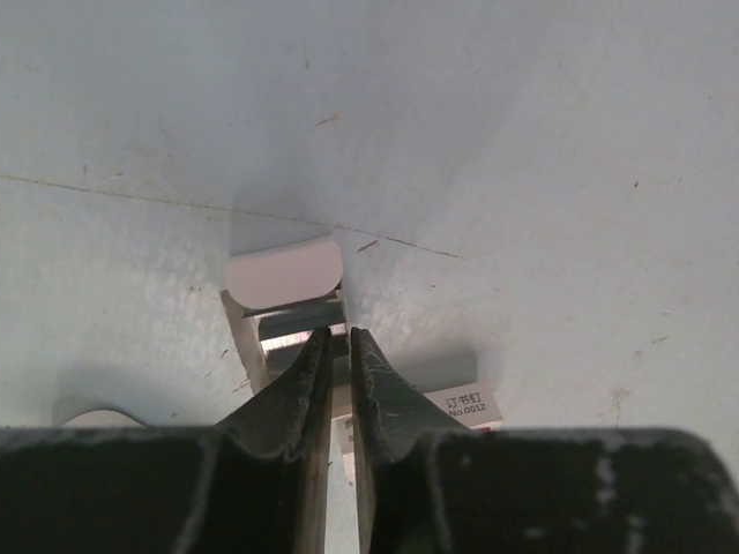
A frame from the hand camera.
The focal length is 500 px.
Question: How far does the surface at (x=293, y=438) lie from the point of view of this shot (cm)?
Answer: 6.9

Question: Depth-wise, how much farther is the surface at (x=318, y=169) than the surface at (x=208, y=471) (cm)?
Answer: 9.3

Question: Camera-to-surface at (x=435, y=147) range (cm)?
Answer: 12.9

